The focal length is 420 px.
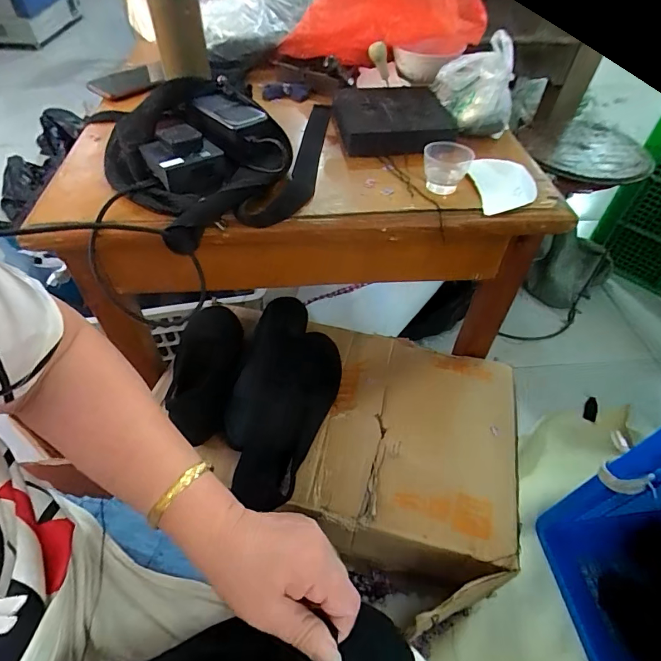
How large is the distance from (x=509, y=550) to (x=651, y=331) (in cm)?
95.2

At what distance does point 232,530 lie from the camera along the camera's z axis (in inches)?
11.54

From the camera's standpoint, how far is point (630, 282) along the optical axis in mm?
1278

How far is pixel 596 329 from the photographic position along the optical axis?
113.3cm

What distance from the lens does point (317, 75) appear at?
0.611 meters

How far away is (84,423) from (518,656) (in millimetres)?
780

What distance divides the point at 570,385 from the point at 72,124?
6.041 feet

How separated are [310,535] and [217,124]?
1.479 ft

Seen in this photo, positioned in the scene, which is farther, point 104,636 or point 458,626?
point 458,626

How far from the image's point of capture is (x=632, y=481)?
1.960ft

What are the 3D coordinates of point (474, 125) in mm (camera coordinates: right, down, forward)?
(200, -285, 584)

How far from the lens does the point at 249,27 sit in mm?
692

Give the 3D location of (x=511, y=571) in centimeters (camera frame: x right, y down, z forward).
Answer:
(22.1, 29.5, 51.4)

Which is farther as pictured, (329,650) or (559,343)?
(559,343)

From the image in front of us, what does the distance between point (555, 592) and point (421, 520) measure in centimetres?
40.8

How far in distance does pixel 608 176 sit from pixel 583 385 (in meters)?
0.507

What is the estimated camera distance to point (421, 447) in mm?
589

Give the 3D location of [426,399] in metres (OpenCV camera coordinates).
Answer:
(0.144, 0.105, 0.635)

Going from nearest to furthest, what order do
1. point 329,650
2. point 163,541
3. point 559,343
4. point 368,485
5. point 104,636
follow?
point 329,650 → point 104,636 → point 163,541 → point 368,485 → point 559,343

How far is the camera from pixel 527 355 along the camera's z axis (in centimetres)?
107.1

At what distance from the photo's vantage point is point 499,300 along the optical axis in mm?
641

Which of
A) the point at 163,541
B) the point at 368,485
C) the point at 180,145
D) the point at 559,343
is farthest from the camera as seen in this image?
the point at 559,343
